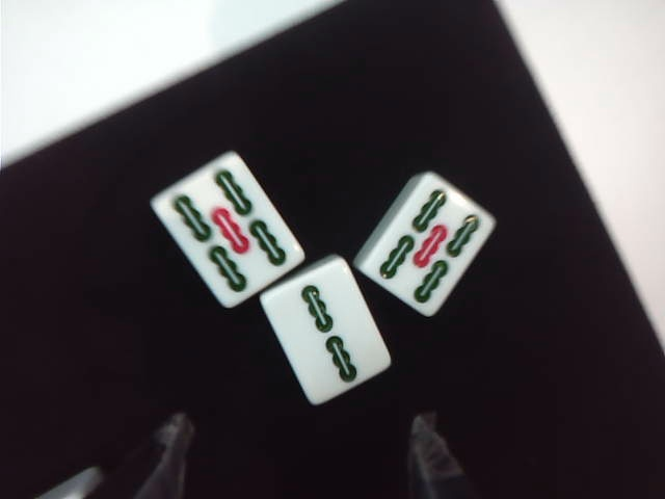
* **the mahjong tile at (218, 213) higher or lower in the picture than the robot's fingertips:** higher
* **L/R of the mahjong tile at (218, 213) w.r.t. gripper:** left
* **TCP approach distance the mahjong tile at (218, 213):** 0.077 m
